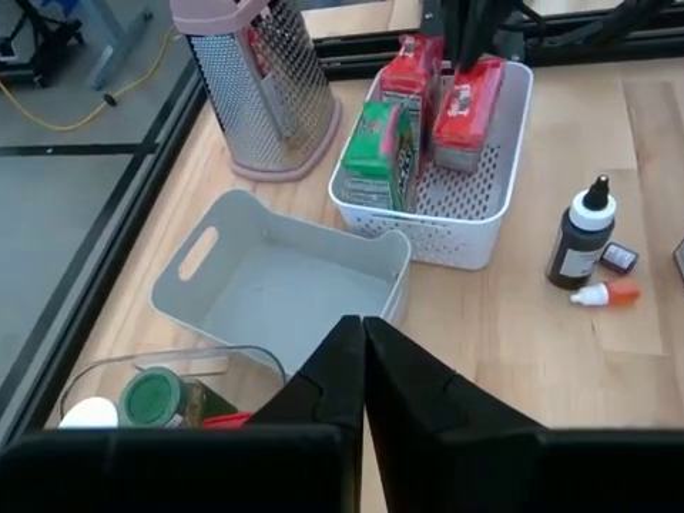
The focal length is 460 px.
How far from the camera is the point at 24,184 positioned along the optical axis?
2.12 metres

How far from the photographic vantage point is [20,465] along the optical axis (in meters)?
0.03

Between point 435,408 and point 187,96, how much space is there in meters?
0.68

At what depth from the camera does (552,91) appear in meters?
0.53

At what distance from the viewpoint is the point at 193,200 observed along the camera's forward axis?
555 mm

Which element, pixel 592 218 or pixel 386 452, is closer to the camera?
pixel 386 452

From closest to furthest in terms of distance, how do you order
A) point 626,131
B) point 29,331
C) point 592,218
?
point 592,218 → point 626,131 → point 29,331

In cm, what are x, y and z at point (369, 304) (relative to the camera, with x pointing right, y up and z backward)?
(2.5, -4.4, -42.7)

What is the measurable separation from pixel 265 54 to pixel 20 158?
2394 millimetres

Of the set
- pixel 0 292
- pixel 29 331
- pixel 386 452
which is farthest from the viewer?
pixel 0 292

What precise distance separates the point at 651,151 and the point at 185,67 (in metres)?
2.43

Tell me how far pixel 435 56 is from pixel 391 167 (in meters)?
0.13

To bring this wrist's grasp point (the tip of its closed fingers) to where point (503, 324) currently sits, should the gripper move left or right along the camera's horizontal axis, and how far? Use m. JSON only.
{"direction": "right", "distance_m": 0.130}

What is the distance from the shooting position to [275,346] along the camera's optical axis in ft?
1.38

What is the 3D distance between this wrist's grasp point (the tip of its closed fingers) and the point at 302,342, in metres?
0.32

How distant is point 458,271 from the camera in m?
0.43

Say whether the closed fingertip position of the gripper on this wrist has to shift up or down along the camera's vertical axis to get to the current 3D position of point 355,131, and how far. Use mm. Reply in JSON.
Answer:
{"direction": "up", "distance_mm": 122}

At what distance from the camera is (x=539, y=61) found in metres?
0.56

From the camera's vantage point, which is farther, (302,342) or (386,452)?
(302,342)

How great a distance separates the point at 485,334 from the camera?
391mm

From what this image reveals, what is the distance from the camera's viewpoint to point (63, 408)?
1.404ft

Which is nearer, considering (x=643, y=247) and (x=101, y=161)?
(x=643, y=247)

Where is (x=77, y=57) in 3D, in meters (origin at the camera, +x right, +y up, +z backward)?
(-1.600, 1.202, -2.706)

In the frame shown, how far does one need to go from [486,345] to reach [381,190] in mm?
155

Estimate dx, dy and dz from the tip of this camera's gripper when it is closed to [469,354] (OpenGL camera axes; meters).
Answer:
(0.099, -0.061, -0.275)

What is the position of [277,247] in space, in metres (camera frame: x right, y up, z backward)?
(-0.069, 0.010, -0.483)

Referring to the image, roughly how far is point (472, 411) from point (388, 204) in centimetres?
33.7
